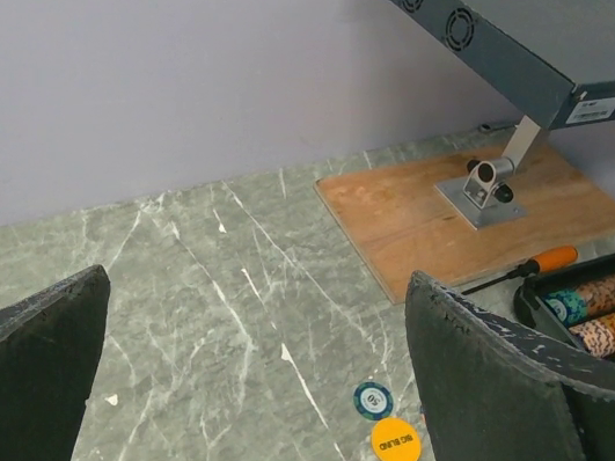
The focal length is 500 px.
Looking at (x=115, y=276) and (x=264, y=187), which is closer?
(x=115, y=276)

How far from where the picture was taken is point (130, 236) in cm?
61.1

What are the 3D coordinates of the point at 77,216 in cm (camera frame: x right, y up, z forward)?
(-29.5, 1.8, 62.1)

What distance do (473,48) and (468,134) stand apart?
1.507 ft

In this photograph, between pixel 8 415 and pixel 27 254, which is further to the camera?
pixel 27 254

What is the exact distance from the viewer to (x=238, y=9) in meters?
0.550

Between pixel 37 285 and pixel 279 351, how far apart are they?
11.00 inches

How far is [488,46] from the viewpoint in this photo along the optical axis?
17.03 inches

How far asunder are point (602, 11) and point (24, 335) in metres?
0.568

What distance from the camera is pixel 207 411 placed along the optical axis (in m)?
0.476

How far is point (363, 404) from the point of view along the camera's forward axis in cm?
50.6

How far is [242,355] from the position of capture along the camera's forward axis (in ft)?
1.718

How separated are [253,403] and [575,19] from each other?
1.537ft

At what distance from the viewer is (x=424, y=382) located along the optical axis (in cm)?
13.1

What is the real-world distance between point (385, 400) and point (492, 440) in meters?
0.445

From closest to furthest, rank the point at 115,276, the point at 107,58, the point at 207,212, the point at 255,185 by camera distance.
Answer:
the point at 107,58 → the point at 115,276 → the point at 207,212 → the point at 255,185

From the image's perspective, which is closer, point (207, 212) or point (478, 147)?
point (207, 212)

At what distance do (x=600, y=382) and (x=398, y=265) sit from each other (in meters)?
0.570

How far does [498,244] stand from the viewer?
68.7 cm

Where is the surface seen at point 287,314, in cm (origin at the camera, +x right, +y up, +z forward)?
(-2.3, -9.5, 56.9)

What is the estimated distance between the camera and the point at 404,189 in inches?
29.29

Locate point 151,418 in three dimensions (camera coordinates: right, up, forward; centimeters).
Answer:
(-14.7, -17.6, 46.2)

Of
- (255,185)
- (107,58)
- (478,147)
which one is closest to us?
(107,58)
